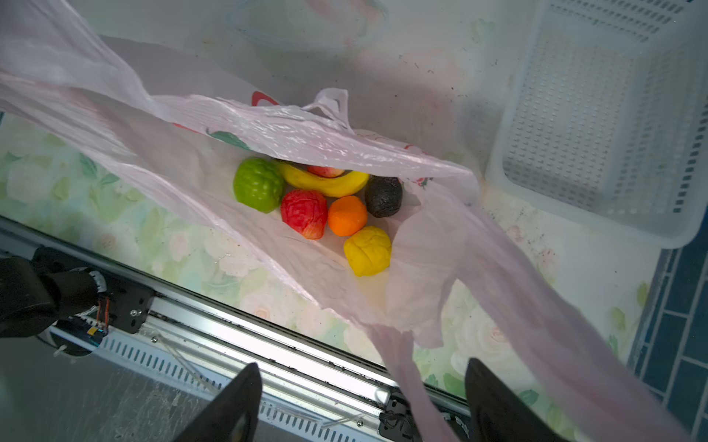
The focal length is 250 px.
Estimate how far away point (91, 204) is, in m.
0.42
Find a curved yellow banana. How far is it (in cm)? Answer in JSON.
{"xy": [343, 186], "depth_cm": 34.7}
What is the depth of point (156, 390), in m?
0.41
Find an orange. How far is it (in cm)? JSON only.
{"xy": [347, 215], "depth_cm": 33.7}
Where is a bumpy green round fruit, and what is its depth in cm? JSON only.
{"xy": [259, 183], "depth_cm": 32.3}
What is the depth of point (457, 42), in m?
0.43
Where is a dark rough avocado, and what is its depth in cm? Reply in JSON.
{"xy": [384, 189], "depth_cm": 34.2}
